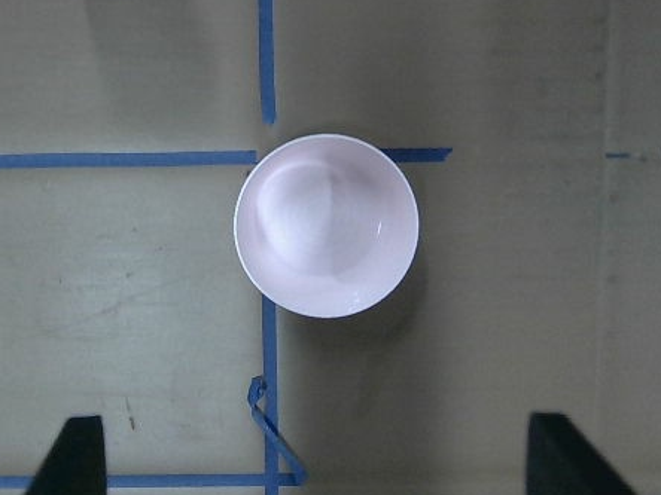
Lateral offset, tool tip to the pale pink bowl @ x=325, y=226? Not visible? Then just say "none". 2.9 centimetres to the right
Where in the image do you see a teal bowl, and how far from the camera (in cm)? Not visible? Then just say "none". none
